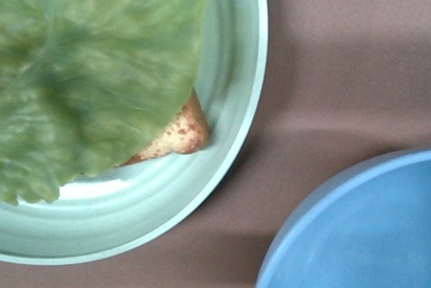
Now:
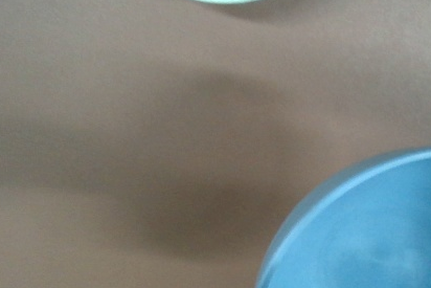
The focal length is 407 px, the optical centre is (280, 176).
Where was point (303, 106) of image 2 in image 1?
out of view
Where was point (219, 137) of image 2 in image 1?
out of view
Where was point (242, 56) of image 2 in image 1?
out of view
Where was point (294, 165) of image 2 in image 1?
out of view
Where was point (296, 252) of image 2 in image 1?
moved
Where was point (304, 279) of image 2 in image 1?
moved
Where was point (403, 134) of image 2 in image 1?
out of view
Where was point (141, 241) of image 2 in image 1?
out of view
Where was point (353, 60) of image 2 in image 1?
out of view
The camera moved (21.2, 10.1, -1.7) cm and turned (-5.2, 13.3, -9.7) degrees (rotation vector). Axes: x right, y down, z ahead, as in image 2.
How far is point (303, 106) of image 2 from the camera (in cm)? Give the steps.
Match in image 1: out of view, so can't triangulate
Depth by eye ≈ 27.4 cm
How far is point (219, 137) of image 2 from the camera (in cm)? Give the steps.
Match in image 1: out of view, so can't triangulate
Depth by eye ≈ 27.4 cm
